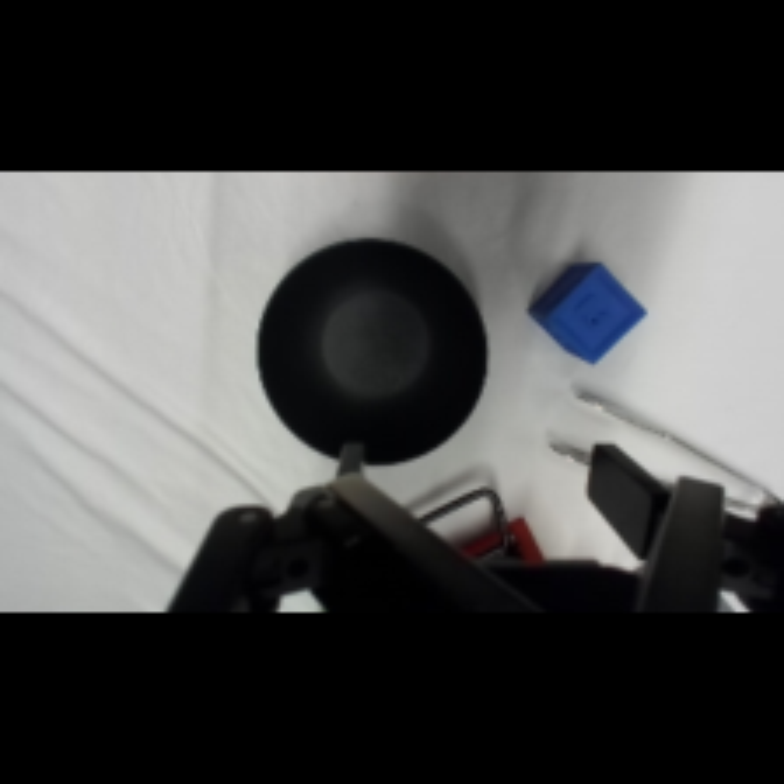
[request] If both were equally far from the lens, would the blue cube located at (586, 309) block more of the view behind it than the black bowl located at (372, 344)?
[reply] no
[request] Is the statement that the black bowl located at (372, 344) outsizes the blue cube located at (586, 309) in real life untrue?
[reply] no
